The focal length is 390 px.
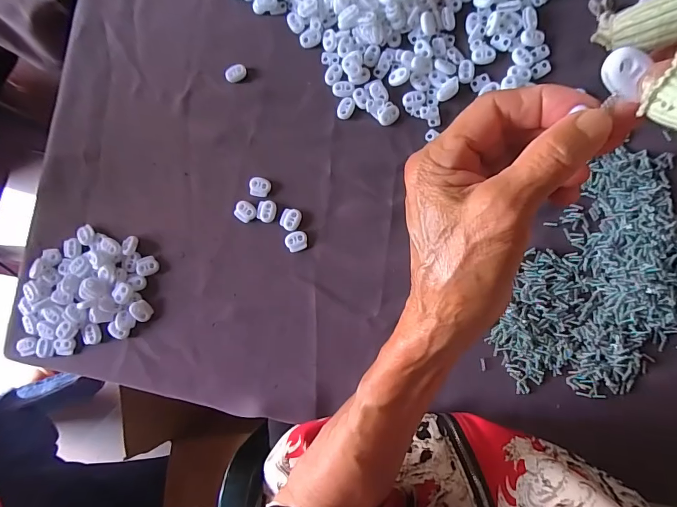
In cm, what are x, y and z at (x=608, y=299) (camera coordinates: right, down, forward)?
(24.6, 4.2, 35.5)

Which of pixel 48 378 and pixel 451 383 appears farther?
pixel 48 378

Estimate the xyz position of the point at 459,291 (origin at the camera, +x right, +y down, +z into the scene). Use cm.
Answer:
(5.2, 1.7, 16.7)

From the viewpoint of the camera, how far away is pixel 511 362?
363mm

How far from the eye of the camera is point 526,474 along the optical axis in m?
0.28

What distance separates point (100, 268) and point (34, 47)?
363 mm

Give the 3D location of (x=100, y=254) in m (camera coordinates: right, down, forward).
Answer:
(-0.247, 0.002, 0.412)

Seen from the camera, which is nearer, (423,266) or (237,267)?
(423,266)

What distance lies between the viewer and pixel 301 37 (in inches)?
16.45

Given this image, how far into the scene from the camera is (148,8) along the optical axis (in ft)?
1.47

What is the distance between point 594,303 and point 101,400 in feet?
4.16

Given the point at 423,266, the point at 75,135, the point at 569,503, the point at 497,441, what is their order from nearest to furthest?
1. the point at 423,266
2. the point at 569,503
3. the point at 497,441
4. the point at 75,135

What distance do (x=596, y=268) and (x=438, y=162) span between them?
0.28 m

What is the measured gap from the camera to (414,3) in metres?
0.40

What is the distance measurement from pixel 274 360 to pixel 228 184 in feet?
0.62

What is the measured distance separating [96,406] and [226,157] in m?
1.06

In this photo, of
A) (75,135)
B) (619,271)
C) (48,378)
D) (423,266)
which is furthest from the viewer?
(48,378)

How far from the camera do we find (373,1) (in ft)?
1.30

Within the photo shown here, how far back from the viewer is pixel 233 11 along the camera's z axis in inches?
17.18

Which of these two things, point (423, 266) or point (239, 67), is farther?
point (239, 67)

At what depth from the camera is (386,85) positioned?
16.09 inches

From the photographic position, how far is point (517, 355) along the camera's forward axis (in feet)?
1.19

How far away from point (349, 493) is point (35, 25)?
1.981 feet
